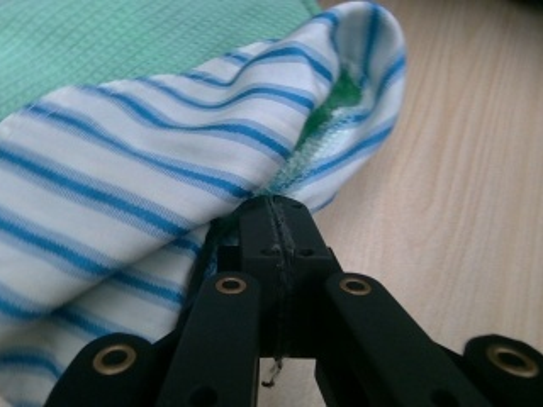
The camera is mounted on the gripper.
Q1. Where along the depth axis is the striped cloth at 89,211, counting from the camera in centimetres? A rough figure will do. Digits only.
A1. 8

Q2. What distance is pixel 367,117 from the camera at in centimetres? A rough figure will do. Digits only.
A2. 12

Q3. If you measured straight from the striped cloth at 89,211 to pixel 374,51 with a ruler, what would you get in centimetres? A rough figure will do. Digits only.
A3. 10

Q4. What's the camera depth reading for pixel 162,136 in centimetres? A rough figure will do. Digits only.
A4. 9

